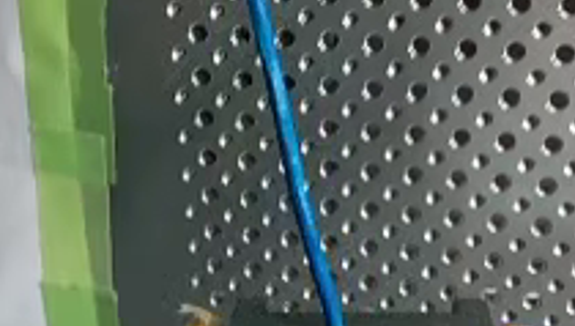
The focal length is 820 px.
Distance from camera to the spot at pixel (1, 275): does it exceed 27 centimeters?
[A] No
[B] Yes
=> B
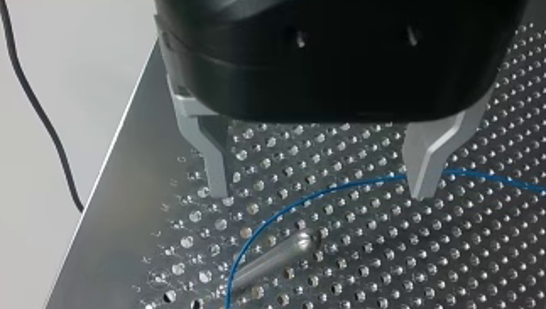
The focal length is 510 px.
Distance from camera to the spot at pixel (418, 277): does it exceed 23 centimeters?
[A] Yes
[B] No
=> A
